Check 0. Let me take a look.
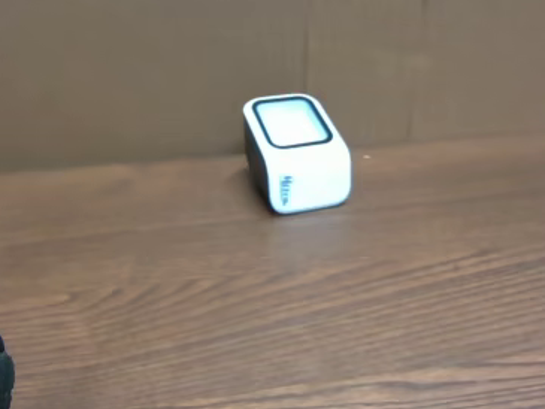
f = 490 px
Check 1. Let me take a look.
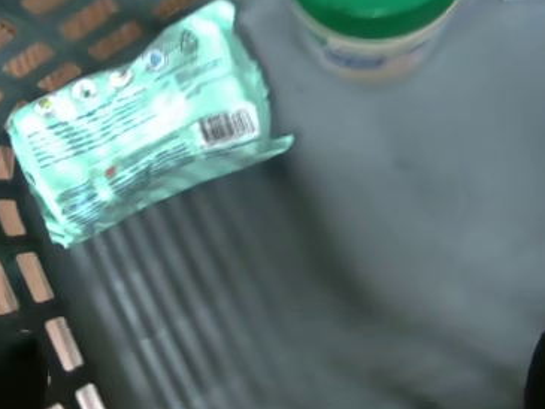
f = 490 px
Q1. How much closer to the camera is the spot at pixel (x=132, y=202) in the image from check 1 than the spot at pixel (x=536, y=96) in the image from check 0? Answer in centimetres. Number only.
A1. 44.0

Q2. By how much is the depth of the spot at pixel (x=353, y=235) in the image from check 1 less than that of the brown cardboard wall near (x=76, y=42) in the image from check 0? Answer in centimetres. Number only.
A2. 30.4

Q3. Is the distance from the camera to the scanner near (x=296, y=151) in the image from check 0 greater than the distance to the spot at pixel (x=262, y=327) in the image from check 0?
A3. Yes.

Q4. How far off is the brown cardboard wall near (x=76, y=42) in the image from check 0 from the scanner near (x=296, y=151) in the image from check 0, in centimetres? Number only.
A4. 28.3

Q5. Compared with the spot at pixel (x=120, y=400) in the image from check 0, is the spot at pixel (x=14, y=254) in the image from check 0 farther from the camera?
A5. Yes.

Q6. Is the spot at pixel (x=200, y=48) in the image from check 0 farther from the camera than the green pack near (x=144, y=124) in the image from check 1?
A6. Yes.

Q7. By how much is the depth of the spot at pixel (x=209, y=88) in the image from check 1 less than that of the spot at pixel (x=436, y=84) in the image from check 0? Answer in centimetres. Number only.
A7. 41.6

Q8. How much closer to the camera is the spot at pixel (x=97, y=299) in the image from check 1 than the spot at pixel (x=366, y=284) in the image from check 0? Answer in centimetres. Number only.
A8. 14.8

